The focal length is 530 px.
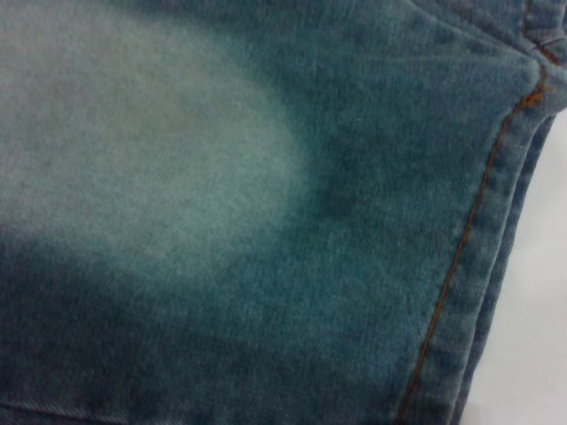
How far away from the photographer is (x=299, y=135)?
19.5 centimetres

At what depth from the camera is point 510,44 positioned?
20.4 centimetres

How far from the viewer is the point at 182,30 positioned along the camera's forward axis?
19.2 cm

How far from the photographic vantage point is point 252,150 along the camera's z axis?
0.190m

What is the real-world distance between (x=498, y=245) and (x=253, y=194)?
0.092 metres

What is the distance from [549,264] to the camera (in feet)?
0.693

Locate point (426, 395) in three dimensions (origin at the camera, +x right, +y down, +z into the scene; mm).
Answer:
(47, 62, 184)

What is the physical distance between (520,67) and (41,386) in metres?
0.190

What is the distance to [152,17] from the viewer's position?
19.1cm

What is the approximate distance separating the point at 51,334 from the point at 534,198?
7.17 inches

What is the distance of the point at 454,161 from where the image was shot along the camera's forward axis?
0.204m

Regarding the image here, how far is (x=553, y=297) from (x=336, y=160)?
0.327 feet

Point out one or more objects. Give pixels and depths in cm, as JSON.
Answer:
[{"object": "stitched leg hem", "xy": [495, 266], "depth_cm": 20.2}]

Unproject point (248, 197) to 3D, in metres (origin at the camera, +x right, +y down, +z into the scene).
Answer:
(-0.014, -0.006, 0.186)

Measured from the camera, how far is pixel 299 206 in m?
0.190
